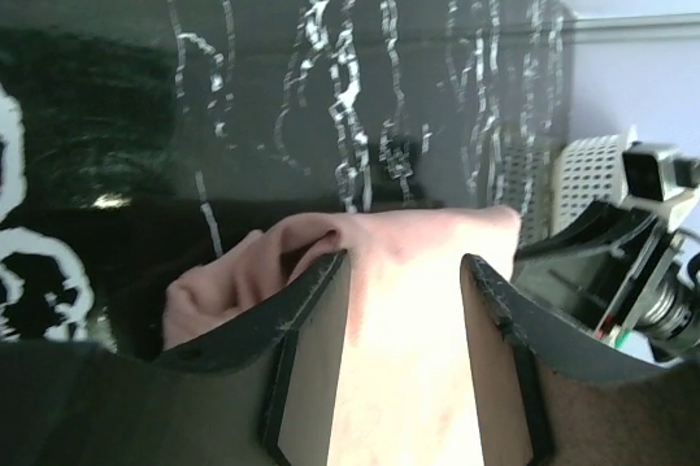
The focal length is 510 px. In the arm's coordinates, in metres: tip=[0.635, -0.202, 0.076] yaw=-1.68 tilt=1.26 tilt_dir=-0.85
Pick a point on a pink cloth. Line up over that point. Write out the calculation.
Pink cloth: at (404, 435)
Going straight down, the gripper lands at: (262, 246)
Gap right in the image ≈ 0.055 m
Gap up in the image ≈ -0.090 m
Image right, in the arm's axes = (cos(yaw), sin(yaw)) = (cos(-1.68), sin(-1.68)) = (-0.109, -0.994)
Image up, in the arm's axes = (-sin(yaw), cos(yaw)) = (0.994, -0.109)
Move = gap right · image right + gap up · image up = 0.055 · (-0.109, -0.994) + (-0.090) · (0.994, -0.109) = (-0.095, -0.045) m
Target = tip + move = (0.635, -0.202) + (-0.095, -0.045) = (0.540, -0.247) m
Distance to move = √((-0.095)² + (-0.045)²) = 0.105 m
Lined up already (within 0.02 m)? 0.105 ≥ 0.02, so no
